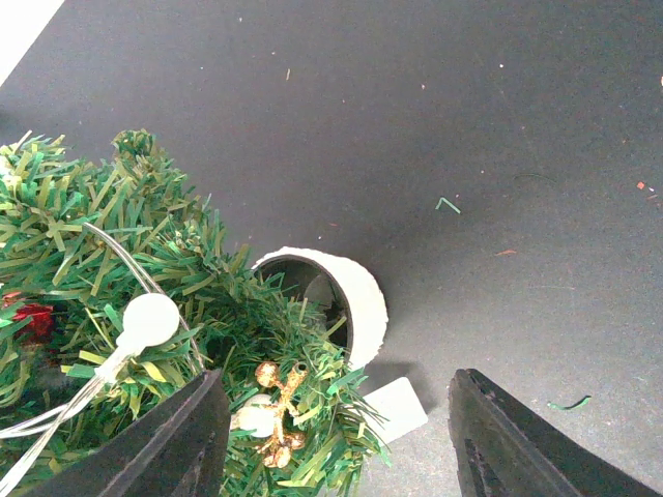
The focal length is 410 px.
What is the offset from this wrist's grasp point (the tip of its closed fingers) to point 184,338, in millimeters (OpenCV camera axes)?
(-45, -7, 26)

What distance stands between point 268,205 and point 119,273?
0.237 meters

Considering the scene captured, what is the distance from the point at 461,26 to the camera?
273 mm

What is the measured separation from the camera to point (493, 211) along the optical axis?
264 mm

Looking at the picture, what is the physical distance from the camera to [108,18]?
0.510 metres

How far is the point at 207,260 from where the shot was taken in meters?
0.141

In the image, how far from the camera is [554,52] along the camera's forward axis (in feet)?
0.799

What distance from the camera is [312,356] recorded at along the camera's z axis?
14.3 centimetres

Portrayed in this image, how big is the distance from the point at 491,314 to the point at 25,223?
251 millimetres

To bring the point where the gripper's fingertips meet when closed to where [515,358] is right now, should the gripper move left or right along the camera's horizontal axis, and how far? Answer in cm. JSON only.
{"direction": "right", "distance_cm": 11.7}

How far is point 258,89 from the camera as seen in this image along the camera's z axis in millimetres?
373

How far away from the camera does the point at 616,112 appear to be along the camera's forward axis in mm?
227

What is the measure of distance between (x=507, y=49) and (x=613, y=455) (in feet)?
0.830

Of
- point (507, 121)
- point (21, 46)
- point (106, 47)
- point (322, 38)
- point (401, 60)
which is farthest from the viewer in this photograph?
point (21, 46)

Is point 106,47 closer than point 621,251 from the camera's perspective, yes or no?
No

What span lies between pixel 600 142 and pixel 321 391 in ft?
0.711

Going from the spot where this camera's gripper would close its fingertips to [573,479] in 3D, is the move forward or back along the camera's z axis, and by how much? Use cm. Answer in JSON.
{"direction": "back", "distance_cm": 4.5}

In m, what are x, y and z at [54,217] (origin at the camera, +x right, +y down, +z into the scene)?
(-0.085, -0.010, 0.125)

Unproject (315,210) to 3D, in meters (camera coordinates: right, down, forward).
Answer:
(-0.010, -0.033, 0.340)

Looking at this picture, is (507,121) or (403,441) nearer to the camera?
(507,121)

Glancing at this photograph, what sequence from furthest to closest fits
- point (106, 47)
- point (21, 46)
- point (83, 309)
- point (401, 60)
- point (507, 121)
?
point (21, 46)
point (106, 47)
point (401, 60)
point (507, 121)
point (83, 309)

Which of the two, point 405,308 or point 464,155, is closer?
point 464,155

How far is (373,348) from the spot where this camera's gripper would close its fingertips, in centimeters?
19.8

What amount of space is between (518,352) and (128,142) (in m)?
0.256

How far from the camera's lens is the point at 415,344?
293 millimetres

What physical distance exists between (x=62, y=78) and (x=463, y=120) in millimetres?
585

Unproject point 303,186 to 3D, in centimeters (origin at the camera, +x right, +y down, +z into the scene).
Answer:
(-2.1, -5.4, 34.7)
